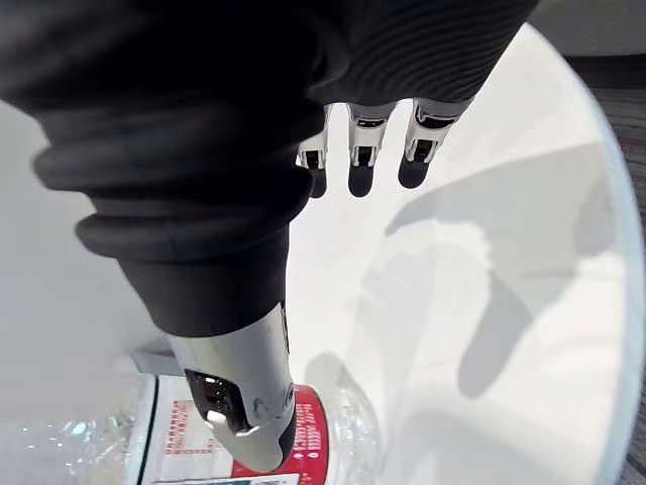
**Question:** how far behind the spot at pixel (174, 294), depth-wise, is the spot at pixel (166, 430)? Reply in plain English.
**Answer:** Measured from the camera, the spot at pixel (166, 430) sits behind the spot at pixel (174, 294) by 9.2 centimeters.

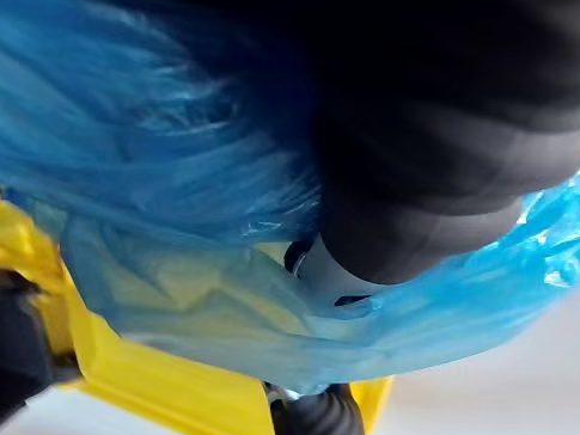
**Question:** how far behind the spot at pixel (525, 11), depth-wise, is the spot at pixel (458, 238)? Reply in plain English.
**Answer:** Measured from the camera, the spot at pixel (458, 238) sits behind the spot at pixel (525, 11) by 3.2 centimeters.

